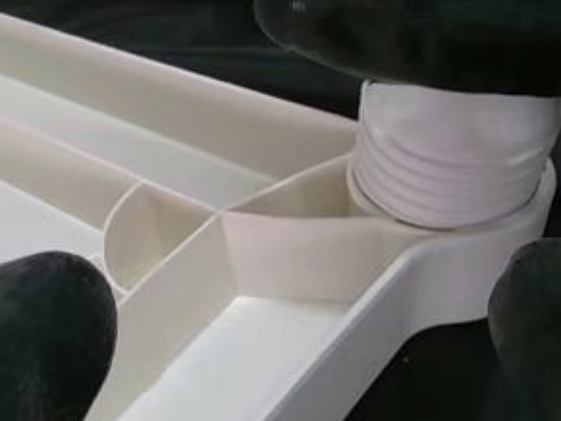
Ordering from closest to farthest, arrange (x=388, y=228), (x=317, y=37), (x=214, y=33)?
(x=317, y=37) → (x=388, y=228) → (x=214, y=33)

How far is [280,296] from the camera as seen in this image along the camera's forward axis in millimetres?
220

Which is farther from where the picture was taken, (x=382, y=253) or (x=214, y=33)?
(x=214, y=33)

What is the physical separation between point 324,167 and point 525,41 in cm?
9.0

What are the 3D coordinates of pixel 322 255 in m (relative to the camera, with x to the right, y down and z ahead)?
(0.011, 0.012, 0.209)

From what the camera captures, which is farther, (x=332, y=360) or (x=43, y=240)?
(x=43, y=240)

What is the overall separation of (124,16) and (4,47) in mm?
75

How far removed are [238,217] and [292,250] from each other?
0.02m

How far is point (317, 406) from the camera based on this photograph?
6.94 inches

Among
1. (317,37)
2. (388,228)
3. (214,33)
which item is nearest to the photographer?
(317,37)

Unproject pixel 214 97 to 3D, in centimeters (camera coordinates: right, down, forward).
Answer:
(-2.2, -3.7, 26.0)

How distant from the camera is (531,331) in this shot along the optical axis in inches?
3.62

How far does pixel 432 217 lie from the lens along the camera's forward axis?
19.5 centimetres

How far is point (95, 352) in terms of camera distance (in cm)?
9.0

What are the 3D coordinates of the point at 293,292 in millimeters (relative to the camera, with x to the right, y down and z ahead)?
(4, 23, 218)

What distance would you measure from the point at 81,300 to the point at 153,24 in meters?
0.29

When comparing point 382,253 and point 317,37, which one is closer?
point 317,37

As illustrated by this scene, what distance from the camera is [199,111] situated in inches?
10.54

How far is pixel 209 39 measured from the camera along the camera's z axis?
1.146ft

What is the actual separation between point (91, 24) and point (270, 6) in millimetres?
244

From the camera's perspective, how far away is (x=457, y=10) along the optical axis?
5.46 inches

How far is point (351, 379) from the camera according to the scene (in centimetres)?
18.9

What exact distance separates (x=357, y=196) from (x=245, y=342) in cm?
4.9
